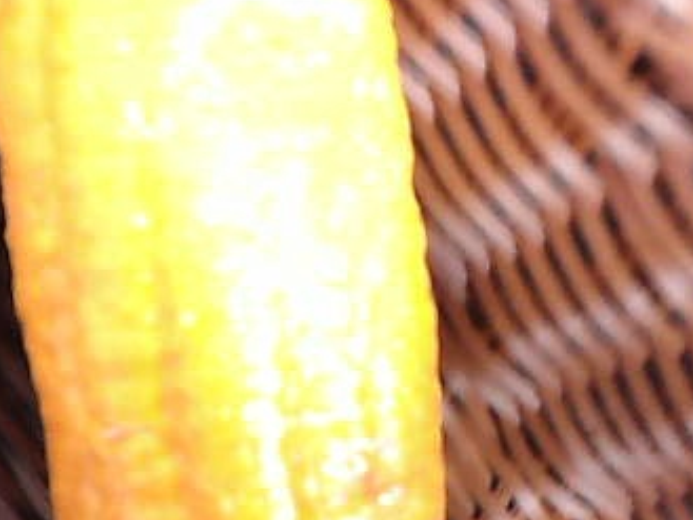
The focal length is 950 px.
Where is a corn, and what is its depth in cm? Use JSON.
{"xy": [228, 344], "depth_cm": 8.2}
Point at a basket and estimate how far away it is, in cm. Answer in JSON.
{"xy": [626, 344], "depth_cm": 12.7}
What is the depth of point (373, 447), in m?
0.086
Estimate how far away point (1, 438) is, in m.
0.143
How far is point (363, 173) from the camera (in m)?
0.087
